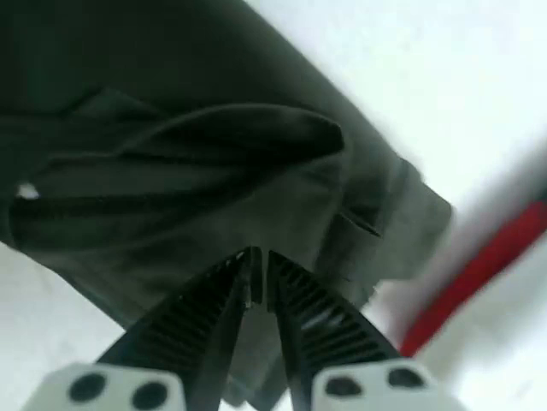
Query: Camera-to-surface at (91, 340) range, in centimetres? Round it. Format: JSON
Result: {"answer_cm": 16}
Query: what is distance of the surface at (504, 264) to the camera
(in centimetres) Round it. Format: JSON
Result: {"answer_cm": 15}
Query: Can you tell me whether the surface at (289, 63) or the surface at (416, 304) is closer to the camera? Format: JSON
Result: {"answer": "surface at (289, 63)"}
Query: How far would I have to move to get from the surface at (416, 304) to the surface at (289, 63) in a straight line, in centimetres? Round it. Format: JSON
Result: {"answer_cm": 12}
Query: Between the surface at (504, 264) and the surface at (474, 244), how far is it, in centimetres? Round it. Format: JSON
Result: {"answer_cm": 2}
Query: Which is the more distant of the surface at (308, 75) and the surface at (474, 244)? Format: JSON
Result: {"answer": "surface at (474, 244)"}
